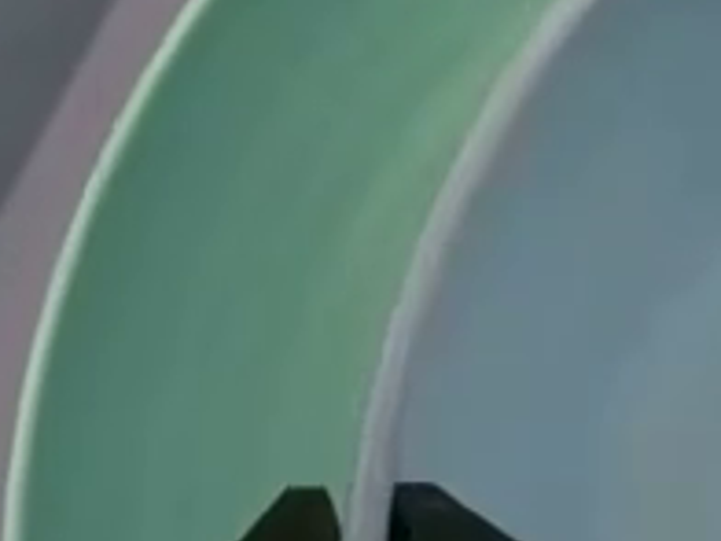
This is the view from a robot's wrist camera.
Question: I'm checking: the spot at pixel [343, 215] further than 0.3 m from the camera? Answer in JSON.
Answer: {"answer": false}

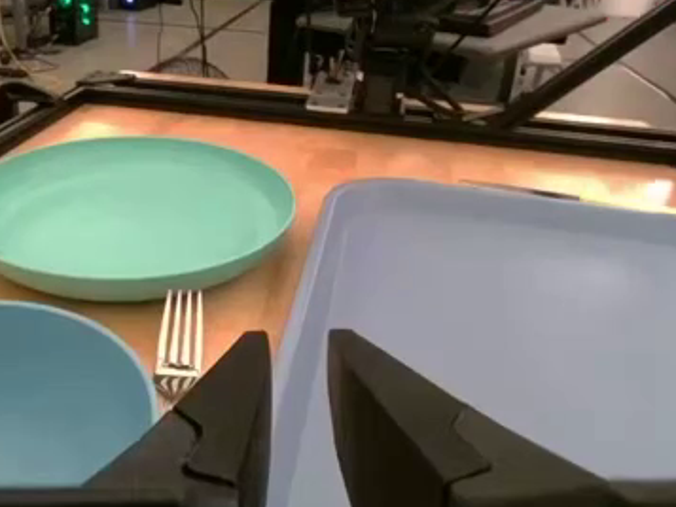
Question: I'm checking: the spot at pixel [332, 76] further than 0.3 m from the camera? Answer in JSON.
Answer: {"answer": true}

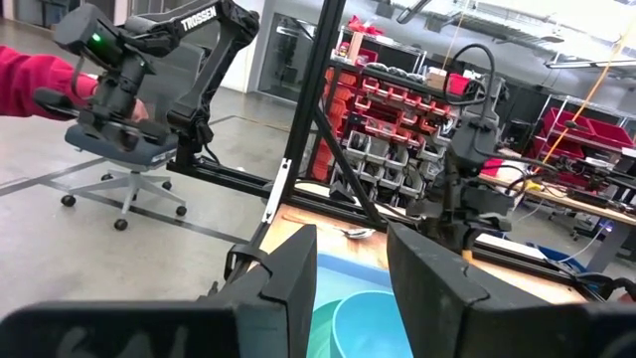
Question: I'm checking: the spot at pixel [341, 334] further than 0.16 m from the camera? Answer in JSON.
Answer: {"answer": true}

